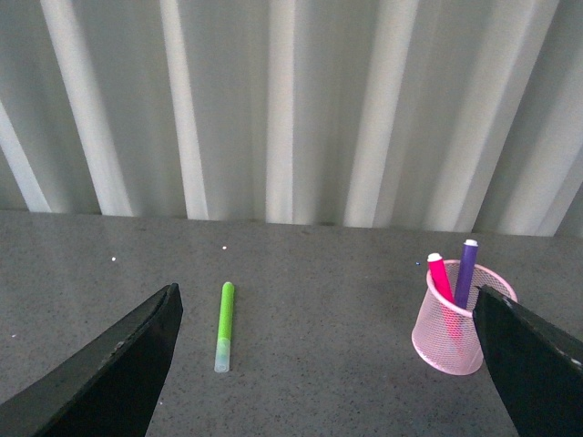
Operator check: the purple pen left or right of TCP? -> right
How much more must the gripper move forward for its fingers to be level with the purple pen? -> 25 cm
